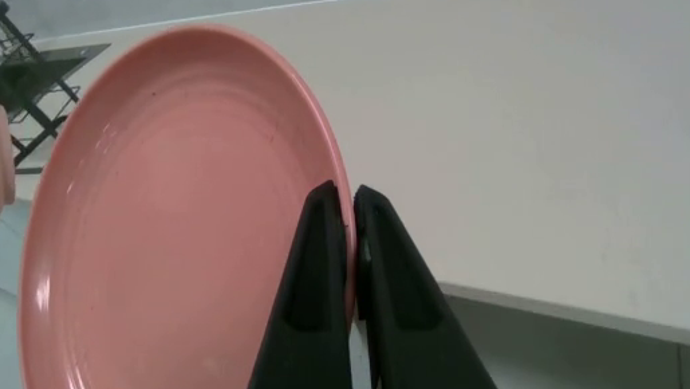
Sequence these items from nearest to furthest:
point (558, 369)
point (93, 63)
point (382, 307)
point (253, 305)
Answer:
1. point (382, 307)
2. point (253, 305)
3. point (558, 369)
4. point (93, 63)

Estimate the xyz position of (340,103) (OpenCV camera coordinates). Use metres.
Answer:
(-0.006, -0.106, 0.521)

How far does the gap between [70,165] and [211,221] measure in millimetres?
79

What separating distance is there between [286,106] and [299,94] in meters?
0.015

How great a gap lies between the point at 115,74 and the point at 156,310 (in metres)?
0.093

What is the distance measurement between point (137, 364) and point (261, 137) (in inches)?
3.88

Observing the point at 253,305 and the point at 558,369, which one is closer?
the point at 253,305

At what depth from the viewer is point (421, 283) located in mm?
88

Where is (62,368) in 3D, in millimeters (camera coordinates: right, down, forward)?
(-119, 73, 172)

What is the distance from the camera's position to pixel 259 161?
145mm

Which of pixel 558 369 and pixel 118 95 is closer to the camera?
pixel 118 95

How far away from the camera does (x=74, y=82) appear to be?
820mm

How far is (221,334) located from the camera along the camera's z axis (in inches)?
5.60

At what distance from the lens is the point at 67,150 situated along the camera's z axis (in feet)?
0.585

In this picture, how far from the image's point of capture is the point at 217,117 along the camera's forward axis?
0.511 feet

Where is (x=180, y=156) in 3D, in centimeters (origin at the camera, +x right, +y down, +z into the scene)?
(-6.4, -1.5, 16.4)

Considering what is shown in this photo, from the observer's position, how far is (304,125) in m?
0.130

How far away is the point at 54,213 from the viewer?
0.598 ft

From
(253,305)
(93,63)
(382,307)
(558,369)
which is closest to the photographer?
(382,307)

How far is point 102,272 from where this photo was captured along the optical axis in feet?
0.575

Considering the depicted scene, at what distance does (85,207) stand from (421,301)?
16.2 centimetres

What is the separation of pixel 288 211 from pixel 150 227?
0.066 metres

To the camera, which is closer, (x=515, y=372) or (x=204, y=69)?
(x=204, y=69)
